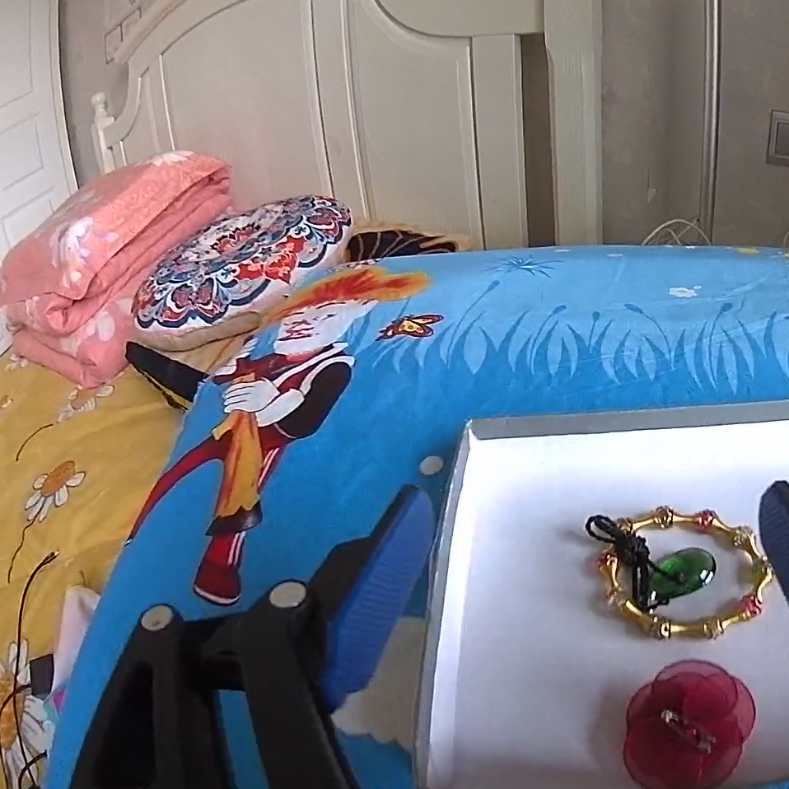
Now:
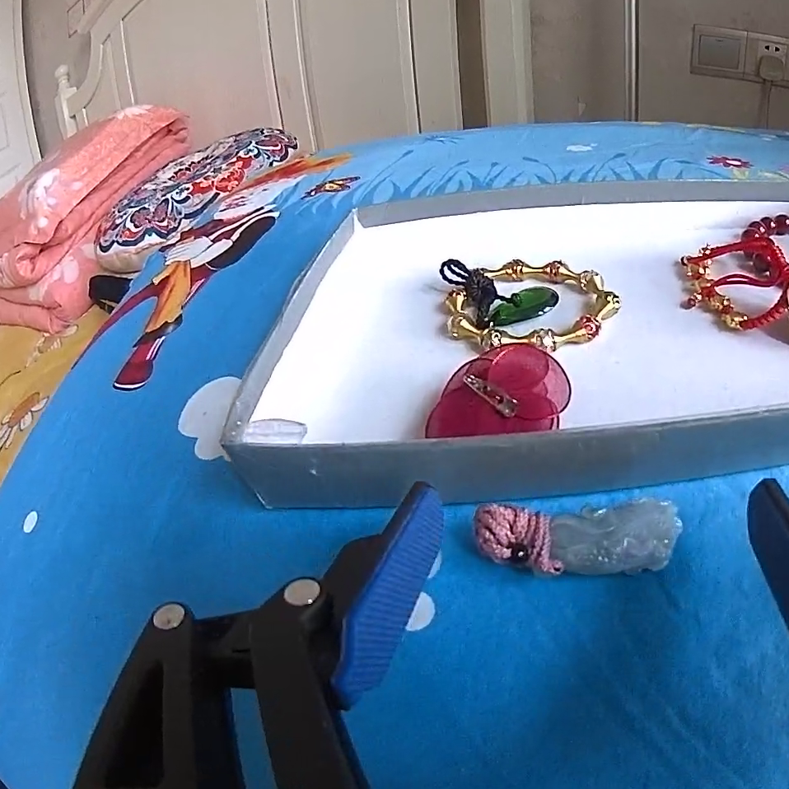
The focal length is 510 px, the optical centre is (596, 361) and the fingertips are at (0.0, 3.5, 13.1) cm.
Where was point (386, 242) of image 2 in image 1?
[507, 463]
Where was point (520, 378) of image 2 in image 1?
[714, 711]
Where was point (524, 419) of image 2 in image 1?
[719, 751]
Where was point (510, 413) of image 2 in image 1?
[709, 750]
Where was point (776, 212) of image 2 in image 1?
out of view
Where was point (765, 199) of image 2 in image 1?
out of view
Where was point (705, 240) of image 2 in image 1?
out of view
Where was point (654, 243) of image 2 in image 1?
out of view
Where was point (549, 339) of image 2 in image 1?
[717, 627]
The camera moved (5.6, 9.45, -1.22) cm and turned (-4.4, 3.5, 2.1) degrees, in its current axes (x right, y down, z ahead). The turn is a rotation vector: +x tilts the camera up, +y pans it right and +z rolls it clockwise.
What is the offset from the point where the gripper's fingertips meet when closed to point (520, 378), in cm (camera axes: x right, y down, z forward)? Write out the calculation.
Same point in image 1: (714, 711)
Lens distortion: too large to triangulate
Estimated depth ≈ 15.4 cm
Right of the camera = (x − centre x) × depth / focal length = (520 − 596) × 15.4 / 510 = -2.3 cm
Down from the camera = (y − centre y) × depth / focal length = (378 − 361) × 15.4 / 510 = 0.5 cm
Offset = (right, down, depth) − fingertips = (-2.3, 0.5, 15.4) − (0.0, 3.5, 13.1) = (-2.3, -3.0, 2.3) cm
Between the fingers? no
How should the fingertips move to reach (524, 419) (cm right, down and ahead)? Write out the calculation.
Same point in image 1: (719, 751)
Lens distortion: too large to triangulate
Estimated depth ≈ 14.4 cm
Right of the camera = (x − centre x) × depth / focal length = (524 − 596) × 14.4 / 510 = -2.0 cm
Down from the camera = (y − centre y) × depth / focal length = (419 − 361) × 14.4 / 510 = 1.6 cm
Offset = (right, down, depth) − fingertips = (-2.0, 1.6, 14.4) − (0.0, 3.5, 13.1) = (-2.0, -1.9, 1.3) cm
Between the fingers? no
